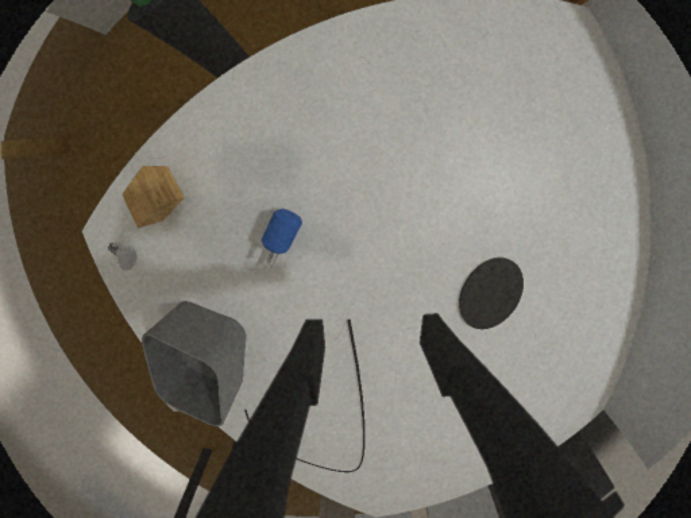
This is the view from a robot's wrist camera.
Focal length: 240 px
1. which one is more distant the block near (151, 194) or the coaster near (491, 293)
Answer in JSON.
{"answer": "coaster"}
2. Can you tell how far the bin near (189, 374) is from the camera (cm)? Answer in JSON.
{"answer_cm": 27.1}
3. In this picture, how far from the camera is the bolt near (124, 256) (cm)? Answer in JSON.
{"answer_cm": 20.8}
4. pixel (437, 262) or the plug near (280, 234) nearer to camera
Answer in JSON.
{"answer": "plug near (280, 234)"}
5. Checking: how far is the coaster near (491, 293) from the bolt near (124, 256) (cm)? Answer in JSON.
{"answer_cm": 43.4}
6. What's the distance from my viewpoint to pixel (535, 235) (cm)? Answer in JSON.
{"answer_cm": 22.0}
7. From where the camera is, is pixel (239, 66) the more distant one compared to pixel (558, 215)? Answer in JSON.
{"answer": false}
